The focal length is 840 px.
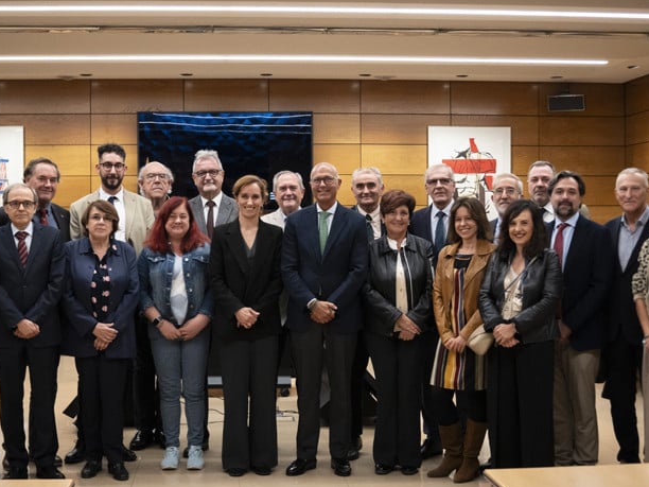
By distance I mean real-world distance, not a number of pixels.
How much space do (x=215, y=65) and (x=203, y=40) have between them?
1.21 m

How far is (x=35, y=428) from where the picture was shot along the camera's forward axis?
493 centimetres

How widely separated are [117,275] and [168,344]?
548mm

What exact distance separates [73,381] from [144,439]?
3.05m

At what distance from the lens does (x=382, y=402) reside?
16.8 feet

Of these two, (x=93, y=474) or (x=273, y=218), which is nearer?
(x=93, y=474)

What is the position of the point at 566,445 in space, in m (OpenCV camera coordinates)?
(1.47, 1.23, 5.12)

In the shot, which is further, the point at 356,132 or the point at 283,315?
the point at 356,132

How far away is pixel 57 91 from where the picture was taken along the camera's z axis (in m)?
11.5

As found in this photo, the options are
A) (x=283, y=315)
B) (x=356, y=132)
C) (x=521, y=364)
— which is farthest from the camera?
(x=356, y=132)

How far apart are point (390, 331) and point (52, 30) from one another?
568cm

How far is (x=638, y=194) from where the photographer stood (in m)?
5.05

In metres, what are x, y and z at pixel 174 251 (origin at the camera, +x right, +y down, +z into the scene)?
(-0.94, 0.05, 5.28)

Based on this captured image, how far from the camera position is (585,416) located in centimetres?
507

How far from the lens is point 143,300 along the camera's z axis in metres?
5.23

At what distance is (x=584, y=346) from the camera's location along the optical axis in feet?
16.6

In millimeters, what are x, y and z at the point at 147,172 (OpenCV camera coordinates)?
(-1259, -506, 6012)

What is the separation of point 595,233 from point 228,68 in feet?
21.9

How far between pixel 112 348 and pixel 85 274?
473 millimetres

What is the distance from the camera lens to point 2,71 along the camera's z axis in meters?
10.7

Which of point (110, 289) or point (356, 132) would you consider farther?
point (356, 132)

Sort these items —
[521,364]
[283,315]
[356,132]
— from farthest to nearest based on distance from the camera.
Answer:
1. [356,132]
2. [283,315]
3. [521,364]

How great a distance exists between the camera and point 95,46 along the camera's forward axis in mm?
9394
